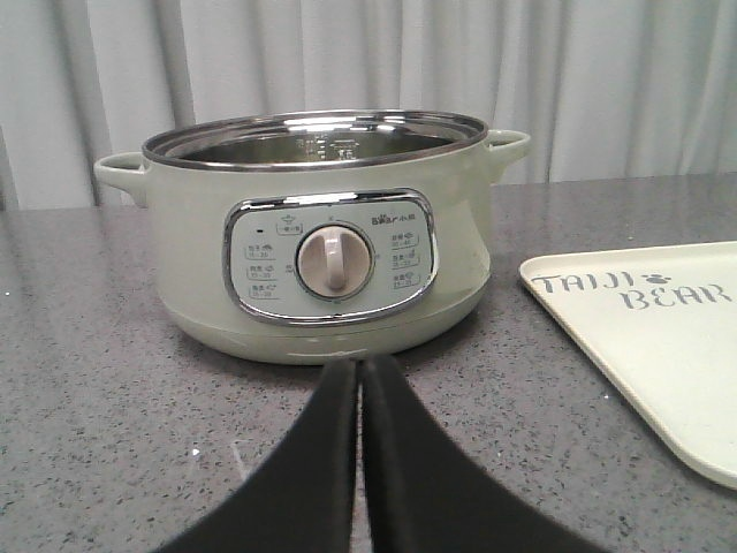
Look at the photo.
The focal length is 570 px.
The left/right gap between the gripper fingers and the pot measures 0.015 m left.
Lining my fingers up with the cream-white tray takes a sideways move of 0.212 m right.
In the pointing direction, the distance still to close between the jaws and the cream-white tray is 0.252 m.
